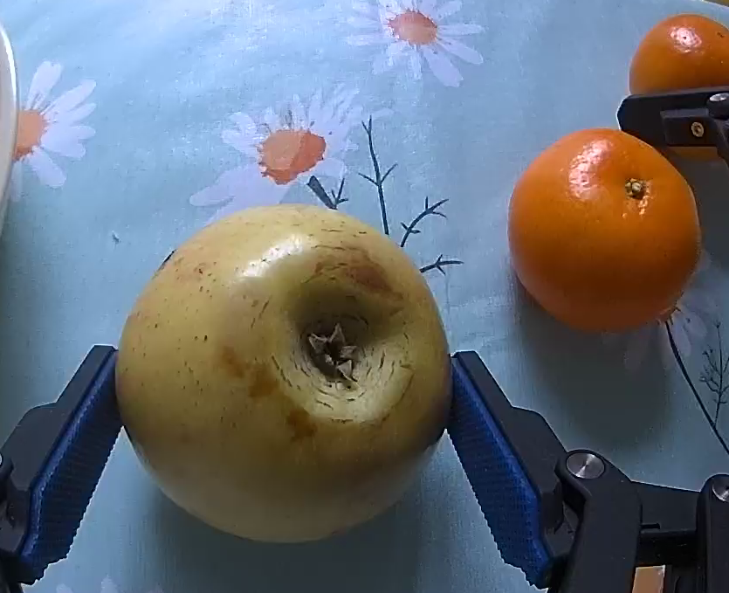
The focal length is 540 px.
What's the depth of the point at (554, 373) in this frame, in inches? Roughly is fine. 6 inches.
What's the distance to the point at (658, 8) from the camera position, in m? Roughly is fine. Somewhere near 0.22 meters.
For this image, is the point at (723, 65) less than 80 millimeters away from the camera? No
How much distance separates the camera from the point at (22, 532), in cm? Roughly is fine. 6 centimeters or so.
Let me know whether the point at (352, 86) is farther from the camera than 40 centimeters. No
